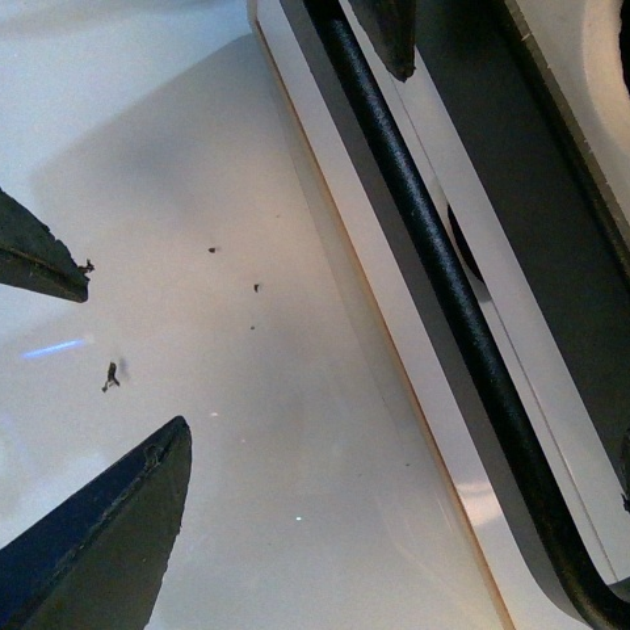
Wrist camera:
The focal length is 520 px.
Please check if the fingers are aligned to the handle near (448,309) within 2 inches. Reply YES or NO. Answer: YES
